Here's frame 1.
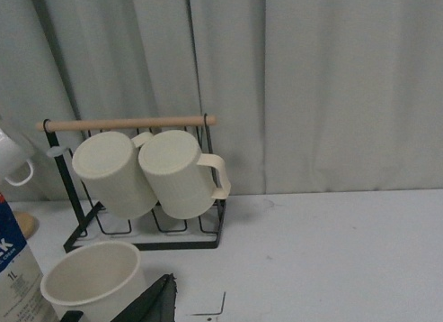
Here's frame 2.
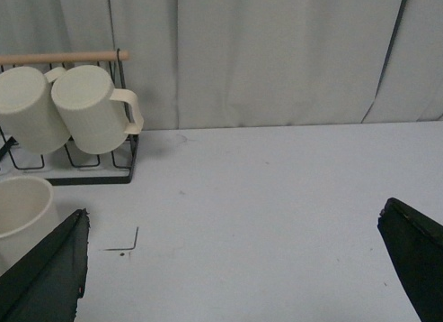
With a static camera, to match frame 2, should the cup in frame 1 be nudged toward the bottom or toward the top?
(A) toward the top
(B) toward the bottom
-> (A)
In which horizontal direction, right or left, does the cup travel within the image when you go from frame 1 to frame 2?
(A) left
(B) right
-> (A)
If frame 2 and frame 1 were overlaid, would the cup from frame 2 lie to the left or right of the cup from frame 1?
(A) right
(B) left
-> (B)
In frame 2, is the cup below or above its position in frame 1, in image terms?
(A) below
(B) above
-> (B)
